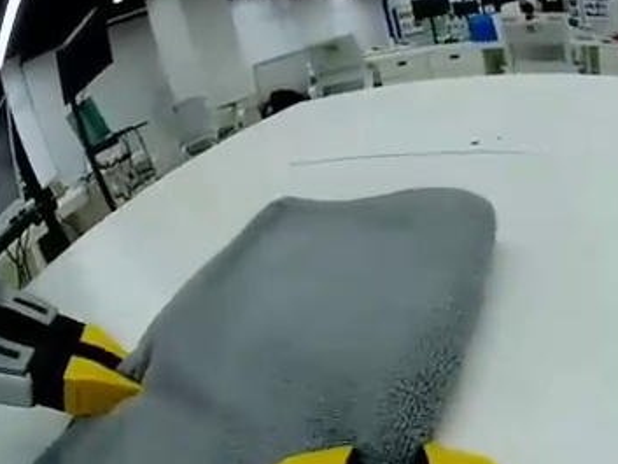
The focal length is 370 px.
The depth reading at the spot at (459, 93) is 64.0 cm.
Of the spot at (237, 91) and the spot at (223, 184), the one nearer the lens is the spot at (223, 184).
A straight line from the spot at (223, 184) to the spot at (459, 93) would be 46.5 cm long.
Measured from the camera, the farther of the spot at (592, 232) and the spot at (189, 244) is the spot at (189, 244).
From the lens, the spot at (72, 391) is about 15.3 cm away.
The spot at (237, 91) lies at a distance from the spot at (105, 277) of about 430.6 cm.
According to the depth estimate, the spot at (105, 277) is 39.1 cm from the camera.
